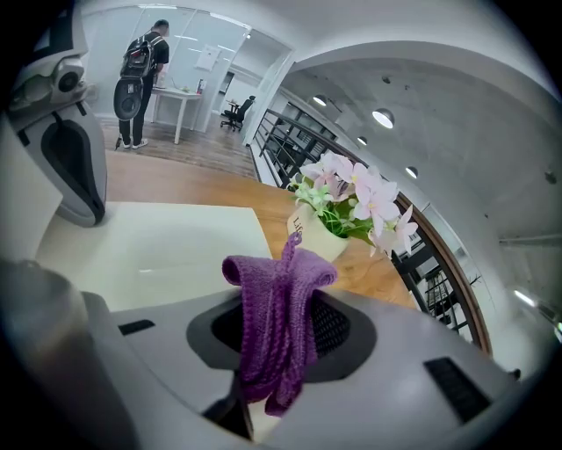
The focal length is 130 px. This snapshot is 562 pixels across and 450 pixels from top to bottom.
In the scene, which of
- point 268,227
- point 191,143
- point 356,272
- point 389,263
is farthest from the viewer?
point 191,143

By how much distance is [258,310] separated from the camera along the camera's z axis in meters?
0.066

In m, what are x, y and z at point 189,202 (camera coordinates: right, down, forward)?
(-0.164, -0.030, 0.202)

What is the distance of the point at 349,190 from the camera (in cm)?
16.8

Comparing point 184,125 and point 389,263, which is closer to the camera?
point 389,263

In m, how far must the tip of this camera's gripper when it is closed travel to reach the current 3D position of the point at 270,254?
0.038

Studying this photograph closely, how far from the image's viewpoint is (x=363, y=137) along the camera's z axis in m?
4.412

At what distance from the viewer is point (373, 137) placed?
13.486 feet

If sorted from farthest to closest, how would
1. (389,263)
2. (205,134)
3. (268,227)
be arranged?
(205,134)
(389,263)
(268,227)

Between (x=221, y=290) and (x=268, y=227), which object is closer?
(x=221, y=290)

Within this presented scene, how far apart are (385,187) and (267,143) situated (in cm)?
279.2

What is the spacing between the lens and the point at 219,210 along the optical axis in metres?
0.148

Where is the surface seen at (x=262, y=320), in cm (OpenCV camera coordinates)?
(-1.2, 5.7, 6.4)

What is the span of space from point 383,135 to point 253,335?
607.5 centimetres

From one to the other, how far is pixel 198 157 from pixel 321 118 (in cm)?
514.8

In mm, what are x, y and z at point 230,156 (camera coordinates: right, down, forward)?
(-963, -1168, 2193)

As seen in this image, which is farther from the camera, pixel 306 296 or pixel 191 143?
pixel 191 143

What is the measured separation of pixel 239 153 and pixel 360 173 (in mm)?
2798

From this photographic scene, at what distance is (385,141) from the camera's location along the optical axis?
149.19 inches

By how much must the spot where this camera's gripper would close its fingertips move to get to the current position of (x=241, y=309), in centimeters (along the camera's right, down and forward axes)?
(-1.8, 0.0, -3.9)

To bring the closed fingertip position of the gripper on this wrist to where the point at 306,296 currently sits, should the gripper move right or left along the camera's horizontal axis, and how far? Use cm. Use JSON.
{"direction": "right", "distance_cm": 2.0}

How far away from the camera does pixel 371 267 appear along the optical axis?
1.173 ft

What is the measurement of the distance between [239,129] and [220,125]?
1.902ft

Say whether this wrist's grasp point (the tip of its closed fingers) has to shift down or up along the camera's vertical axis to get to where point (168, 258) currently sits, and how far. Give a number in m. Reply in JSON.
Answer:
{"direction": "up", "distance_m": 0.021}

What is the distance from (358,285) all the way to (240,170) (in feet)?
7.018

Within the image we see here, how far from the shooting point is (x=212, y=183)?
26.4 centimetres

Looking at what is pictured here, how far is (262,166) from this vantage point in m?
2.244
